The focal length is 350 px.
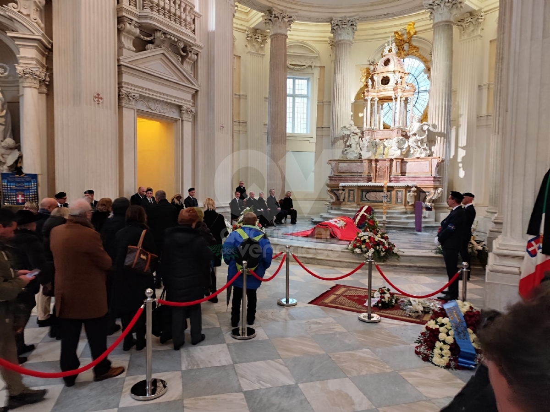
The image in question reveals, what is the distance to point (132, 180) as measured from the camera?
989 centimetres

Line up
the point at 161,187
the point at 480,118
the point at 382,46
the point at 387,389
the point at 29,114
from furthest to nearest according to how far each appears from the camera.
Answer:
the point at 382,46
the point at 480,118
the point at 161,187
the point at 29,114
the point at 387,389

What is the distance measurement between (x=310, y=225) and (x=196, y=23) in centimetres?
850

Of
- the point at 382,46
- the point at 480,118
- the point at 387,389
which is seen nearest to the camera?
the point at 387,389

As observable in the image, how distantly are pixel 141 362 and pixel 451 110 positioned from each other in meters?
16.8

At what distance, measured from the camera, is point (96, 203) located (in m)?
8.03

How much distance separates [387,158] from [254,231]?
11627 millimetres

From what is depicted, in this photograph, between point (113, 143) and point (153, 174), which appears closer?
point (113, 143)

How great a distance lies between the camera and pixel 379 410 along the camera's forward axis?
124 inches

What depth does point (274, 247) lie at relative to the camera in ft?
32.8

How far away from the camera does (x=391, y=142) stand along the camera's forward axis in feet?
51.6

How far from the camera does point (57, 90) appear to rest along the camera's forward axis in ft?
27.8

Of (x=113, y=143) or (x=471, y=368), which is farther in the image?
(x=113, y=143)

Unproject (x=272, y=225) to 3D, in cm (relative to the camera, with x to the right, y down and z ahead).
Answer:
(-10, 80, 1413)

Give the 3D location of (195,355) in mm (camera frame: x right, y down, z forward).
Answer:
(-928, 1746, 4133)

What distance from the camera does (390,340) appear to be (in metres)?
4.60

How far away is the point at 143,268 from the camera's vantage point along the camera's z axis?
3908mm

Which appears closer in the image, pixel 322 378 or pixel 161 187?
pixel 322 378

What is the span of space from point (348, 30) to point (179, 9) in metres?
10.2

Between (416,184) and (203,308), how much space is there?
446 inches

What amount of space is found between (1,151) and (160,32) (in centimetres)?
538

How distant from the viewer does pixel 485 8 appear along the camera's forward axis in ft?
53.2

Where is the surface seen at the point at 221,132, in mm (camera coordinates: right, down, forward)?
(-1953, -2668, 12844)
